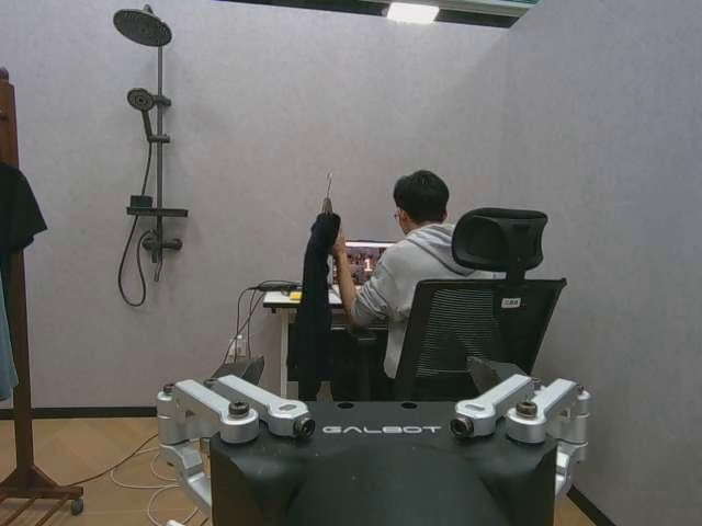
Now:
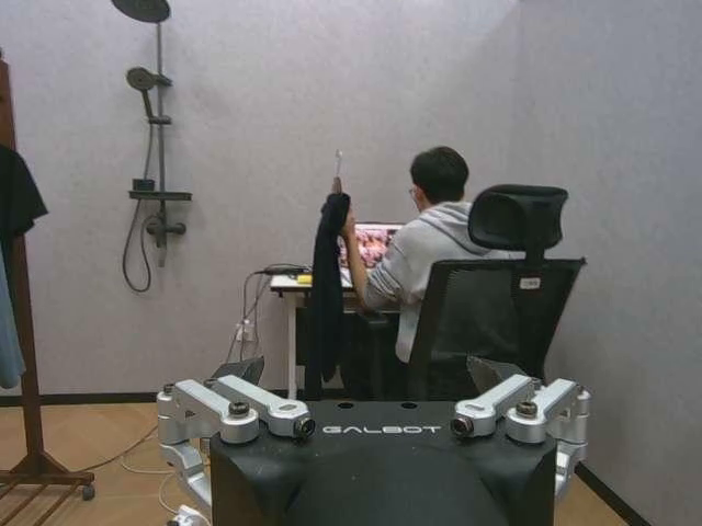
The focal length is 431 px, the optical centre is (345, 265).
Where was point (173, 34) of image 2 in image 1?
[174, 56]
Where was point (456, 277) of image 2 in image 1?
[441, 296]
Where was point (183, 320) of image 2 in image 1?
[177, 335]
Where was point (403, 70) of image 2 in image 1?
[395, 94]
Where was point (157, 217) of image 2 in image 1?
[153, 233]
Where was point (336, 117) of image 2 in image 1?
[330, 138]
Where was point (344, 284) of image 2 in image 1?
[335, 301]
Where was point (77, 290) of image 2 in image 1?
[72, 304]
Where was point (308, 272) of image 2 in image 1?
[300, 289]
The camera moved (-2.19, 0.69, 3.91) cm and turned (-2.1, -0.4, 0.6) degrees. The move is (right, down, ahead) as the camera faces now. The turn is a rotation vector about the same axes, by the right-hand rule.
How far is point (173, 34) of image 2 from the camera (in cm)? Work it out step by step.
Match in image 1: (174, 56)
Lens distortion: small
With the camera's turn undone = (174, 56) rotated by (2.1, 0.4, -0.6) degrees = (172, 39)
Parallax in y = 39 − 34 = 5 px, too small to triangulate
Depth by eye ≈ 205.9 cm
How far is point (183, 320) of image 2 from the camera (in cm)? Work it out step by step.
Match in image 1: (177, 335)
Lens distortion: small
With the camera's turn undone = (177, 335) rotated by (2.1, 0.4, -0.6) degrees = (182, 320)
Parallax in x = 182 − 183 = -1 px, too small to triangulate
Depth by eye ≈ 224.6 cm
